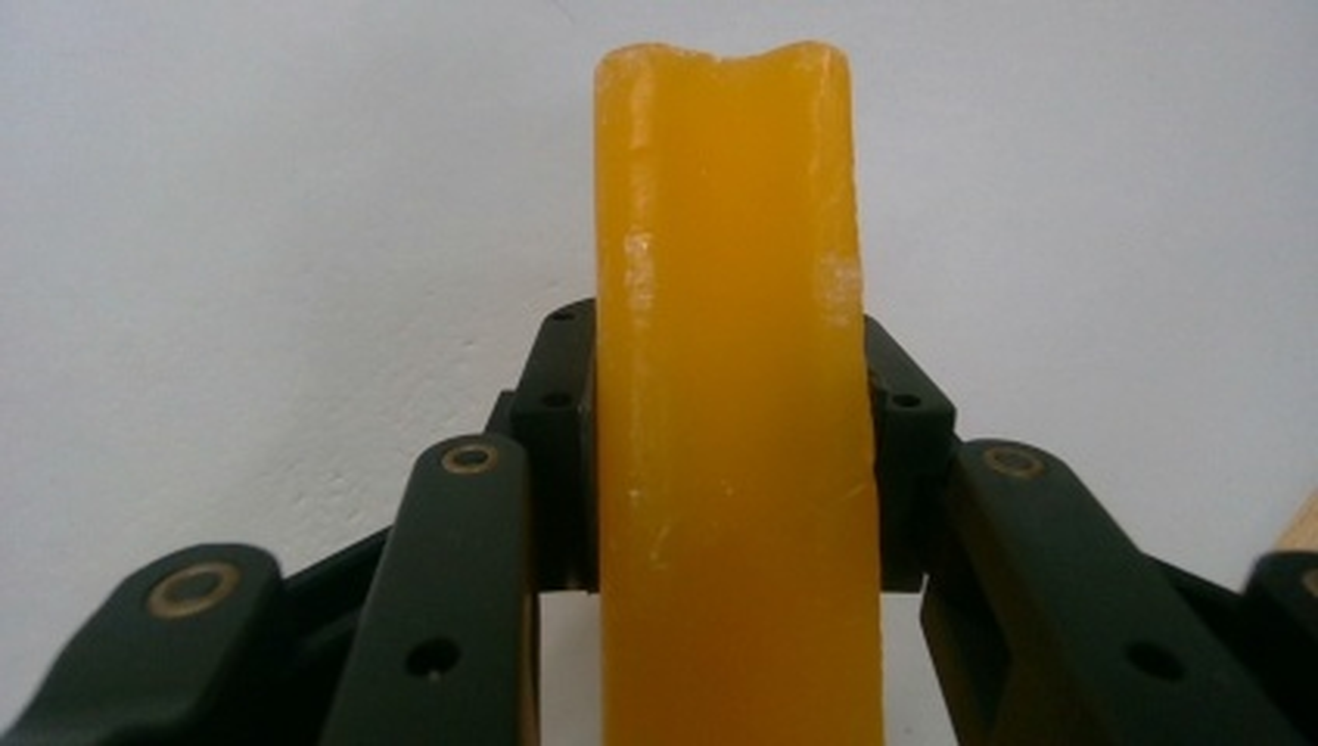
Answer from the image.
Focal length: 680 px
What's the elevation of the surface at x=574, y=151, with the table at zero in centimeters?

Its height is 0.0 centimeters.

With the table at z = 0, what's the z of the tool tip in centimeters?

I'd estimate 5.0 centimeters.

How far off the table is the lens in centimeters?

The camera is at 15.5 centimeters.

